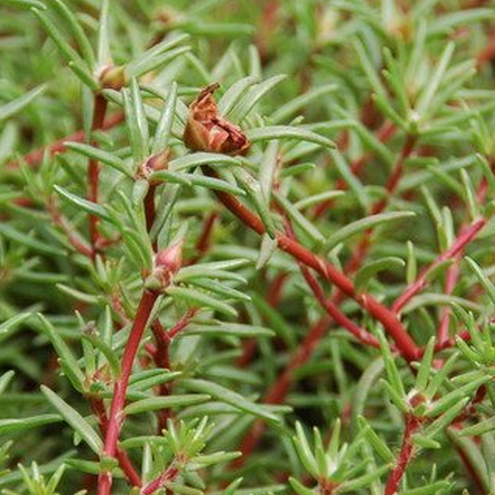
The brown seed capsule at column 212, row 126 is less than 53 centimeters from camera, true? Yes
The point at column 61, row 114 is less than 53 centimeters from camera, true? Yes
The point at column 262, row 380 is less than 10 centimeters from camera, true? No
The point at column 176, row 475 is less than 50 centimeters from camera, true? Yes
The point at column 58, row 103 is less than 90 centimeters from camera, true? Yes
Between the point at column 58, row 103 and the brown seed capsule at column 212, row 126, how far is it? Approx. 9.3 centimeters
